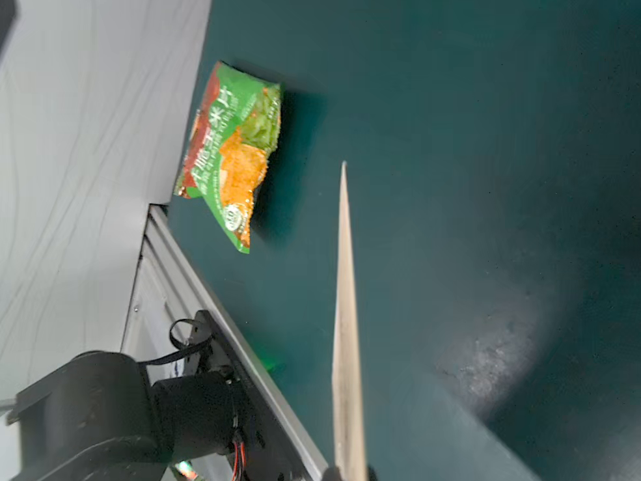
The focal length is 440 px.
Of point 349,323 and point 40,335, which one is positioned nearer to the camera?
point 349,323

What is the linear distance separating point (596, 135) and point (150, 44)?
47.8cm

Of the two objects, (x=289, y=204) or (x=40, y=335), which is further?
(x=40, y=335)

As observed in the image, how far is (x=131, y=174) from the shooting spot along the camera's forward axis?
55.6cm

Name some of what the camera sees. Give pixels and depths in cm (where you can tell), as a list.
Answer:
- dark green mat [582, 65]: 18.4 cm
- thin postcard [344, 324]

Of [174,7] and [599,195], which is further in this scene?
[174,7]

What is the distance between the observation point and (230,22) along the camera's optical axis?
0.436m

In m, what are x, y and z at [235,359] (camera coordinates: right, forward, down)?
(-0.072, 0.378, 0.096)

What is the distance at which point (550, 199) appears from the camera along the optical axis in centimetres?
19.0

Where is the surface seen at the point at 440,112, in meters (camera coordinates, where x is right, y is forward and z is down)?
(0.066, 0.238, -0.065)

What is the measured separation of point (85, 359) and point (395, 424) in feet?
0.710

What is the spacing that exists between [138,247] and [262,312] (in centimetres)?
31.8

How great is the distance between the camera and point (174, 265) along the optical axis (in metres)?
0.514

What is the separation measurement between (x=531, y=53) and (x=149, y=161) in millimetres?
476

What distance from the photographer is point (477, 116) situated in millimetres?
220

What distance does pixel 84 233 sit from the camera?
0.560 metres

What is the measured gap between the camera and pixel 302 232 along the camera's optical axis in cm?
32.6

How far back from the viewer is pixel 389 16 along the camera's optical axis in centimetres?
27.2
